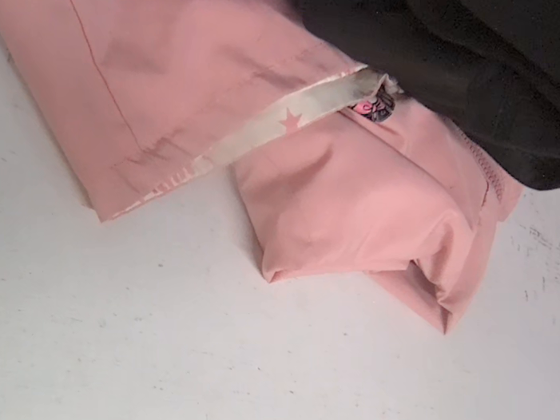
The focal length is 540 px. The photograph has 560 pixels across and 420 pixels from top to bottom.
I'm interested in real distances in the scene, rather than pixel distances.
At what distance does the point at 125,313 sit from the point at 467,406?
27.5 centimetres

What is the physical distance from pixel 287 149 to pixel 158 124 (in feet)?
0.207

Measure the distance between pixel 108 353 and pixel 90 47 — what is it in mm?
116

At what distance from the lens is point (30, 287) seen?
0.203 meters

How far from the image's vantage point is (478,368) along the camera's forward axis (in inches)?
15.95

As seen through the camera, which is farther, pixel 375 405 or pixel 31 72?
pixel 375 405

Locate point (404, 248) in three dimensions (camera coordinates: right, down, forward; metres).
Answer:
(0.069, 0.022, 0.305)

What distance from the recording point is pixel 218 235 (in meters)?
0.270

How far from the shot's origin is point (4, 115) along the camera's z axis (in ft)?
0.706

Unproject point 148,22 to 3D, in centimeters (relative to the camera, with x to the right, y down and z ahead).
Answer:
(-5.5, -6.9, 23.2)

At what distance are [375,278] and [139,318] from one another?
163mm

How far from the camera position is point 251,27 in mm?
233

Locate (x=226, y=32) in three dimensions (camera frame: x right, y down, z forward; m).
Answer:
(-0.023, -0.065, 0.232)

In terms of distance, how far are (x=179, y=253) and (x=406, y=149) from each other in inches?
5.06

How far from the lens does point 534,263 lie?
19.98 inches

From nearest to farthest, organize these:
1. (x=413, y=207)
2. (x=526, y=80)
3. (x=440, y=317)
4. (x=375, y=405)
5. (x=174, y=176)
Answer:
1. (x=526, y=80)
2. (x=174, y=176)
3. (x=413, y=207)
4. (x=375, y=405)
5. (x=440, y=317)

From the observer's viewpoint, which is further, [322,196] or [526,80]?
[322,196]

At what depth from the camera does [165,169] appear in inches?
9.22

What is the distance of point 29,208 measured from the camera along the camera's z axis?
0.212 meters

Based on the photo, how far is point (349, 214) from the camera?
26.7 centimetres

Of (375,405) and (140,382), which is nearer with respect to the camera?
(140,382)

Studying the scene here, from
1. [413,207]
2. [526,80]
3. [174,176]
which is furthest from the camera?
[413,207]

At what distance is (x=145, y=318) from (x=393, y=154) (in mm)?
141
